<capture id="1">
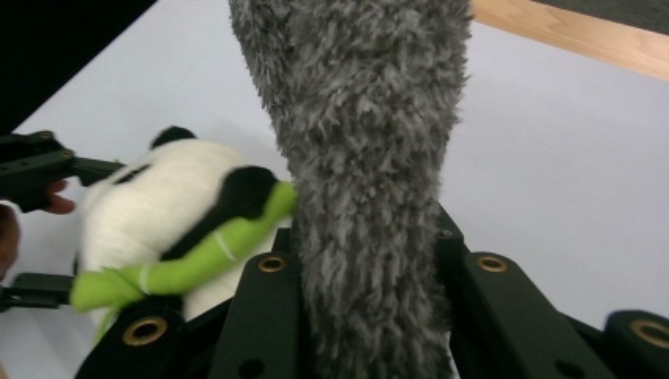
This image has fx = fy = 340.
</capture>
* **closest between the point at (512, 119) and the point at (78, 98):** point at (512, 119)
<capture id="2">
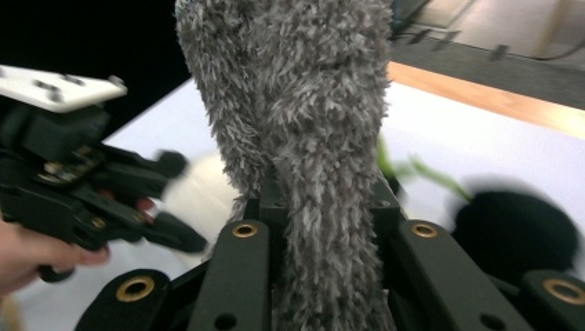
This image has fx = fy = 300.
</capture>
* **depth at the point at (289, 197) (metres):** 0.08
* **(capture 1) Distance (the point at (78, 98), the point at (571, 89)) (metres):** 0.52
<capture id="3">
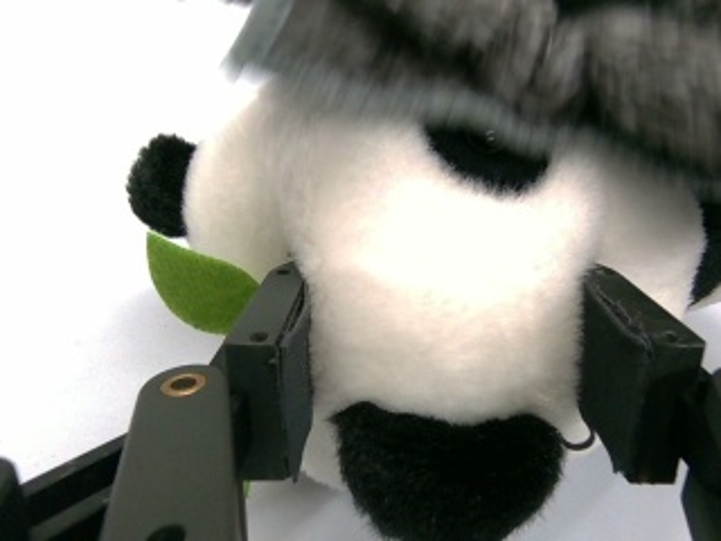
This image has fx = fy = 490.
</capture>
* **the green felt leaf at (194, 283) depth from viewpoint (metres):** 0.10
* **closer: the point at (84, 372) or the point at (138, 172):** point at (138, 172)
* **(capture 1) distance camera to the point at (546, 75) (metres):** 0.29
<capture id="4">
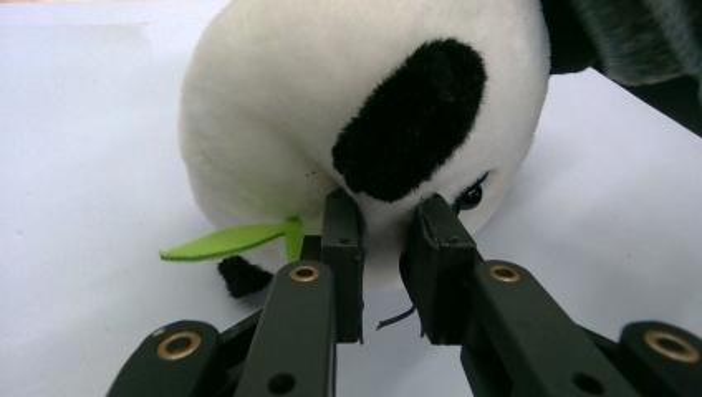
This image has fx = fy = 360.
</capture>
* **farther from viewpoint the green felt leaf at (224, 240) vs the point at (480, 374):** green felt leaf at (224, 240)
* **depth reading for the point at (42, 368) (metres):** 0.12
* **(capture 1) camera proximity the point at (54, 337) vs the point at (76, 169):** point at (76, 169)
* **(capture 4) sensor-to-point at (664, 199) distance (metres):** 0.30
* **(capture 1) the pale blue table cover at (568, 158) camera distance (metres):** 0.26
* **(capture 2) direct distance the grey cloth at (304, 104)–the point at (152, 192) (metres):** 0.20
